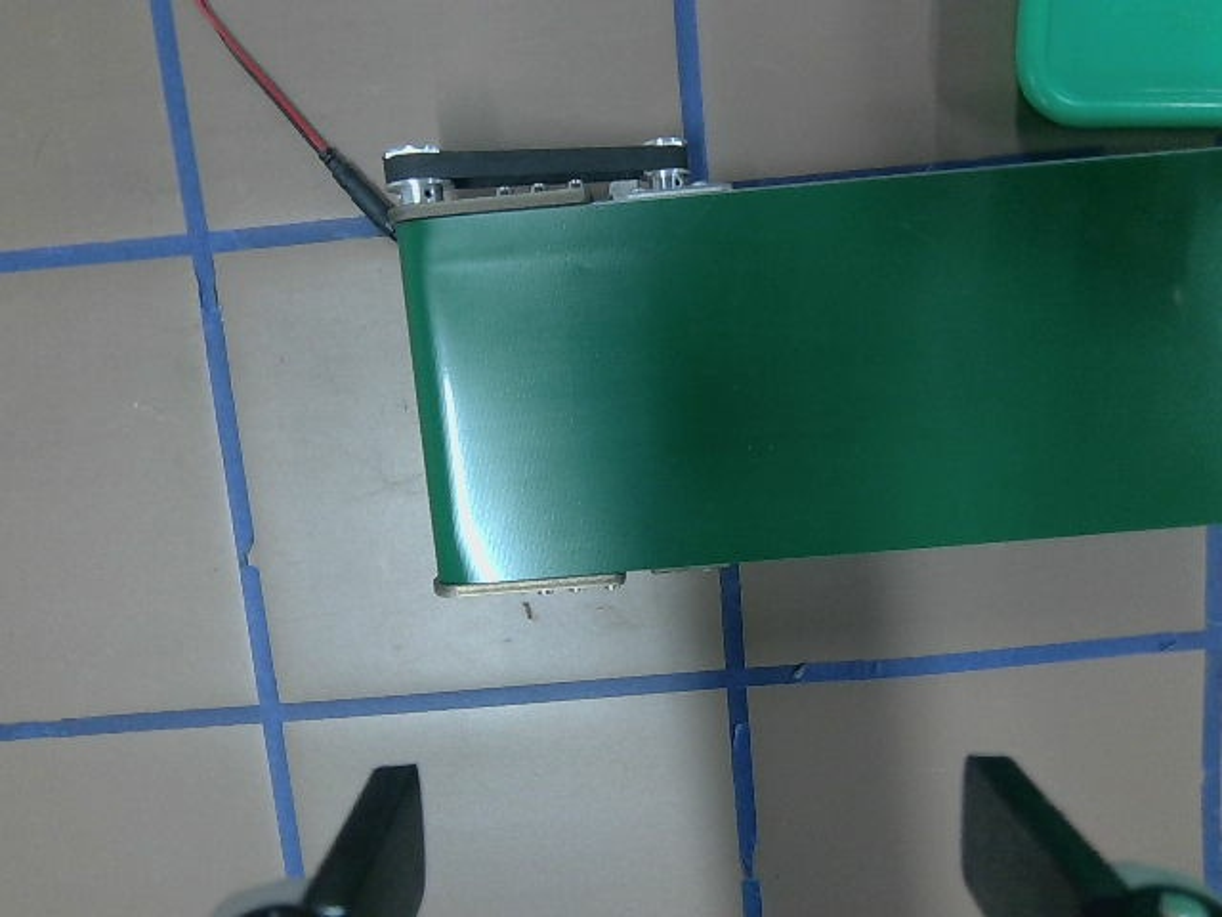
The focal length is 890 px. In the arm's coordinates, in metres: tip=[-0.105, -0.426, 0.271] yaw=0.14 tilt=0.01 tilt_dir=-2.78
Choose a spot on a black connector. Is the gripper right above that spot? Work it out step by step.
Black connector: at (367, 195)
Where the gripper would land: (656, 543)
Error right in the picture ≈ -0.130 m
Error up in the picture ≈ 0.154 m
Picture right, in the arm's axes = (cos(yaw), sin(yaw)) = (cos(0.14), sin(0.14)) = (0.990, 0.140)
Picture up, in the arm's axes = (-sin(yaw), cos(yaw)) = (-0.140, 0.990)
Move = error right * picture right + error up * picture up = -0.130 * (0.990, 0.140) + 0.154 * (-0.140, 0.990) = (-0.150, 0.134) m
Target = tip + move = (-0.105, -0.426) + (-0.150, 0.134) = (-0.255, -0.292) m
Length of the move = sqrt((-0.150)^2 + 0.134^2) = 0.201 m
Lined up (within 0.02 m)? 0.201 >= 0.02, so no
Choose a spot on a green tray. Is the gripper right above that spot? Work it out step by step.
Green tray: at (1100, 62)
Where the gripper would land: (656, 543)
Error right in the picture ≈ 0.206 m
Error up in the picture ≈ 0.204 m
Picture right, in the arm's axes = (cos(yaw), sin(yaw)) = (cos(0.14), sin(0.14)) = (0.990, 0.140)
Picture up, in the arm's axes = (-sin(yaw), cos(yaw)) = (-0.140, 0.990)
Move = error right * picture right + error up * picture up = 0.206 * (0.990, 0.140) + 0.204 * (-0.140, 0.990) = (0.175, 0.231) m
Target = tip + move = (-0.105, -0.426) + (0.175, 0.231) = (0.070, -0.195) m
Length of the move = sqrt(0.175^2 + 0.231^2) = 0.290 m
Lined up (within 0.02 m)? 0.290 >= 0.02, so no
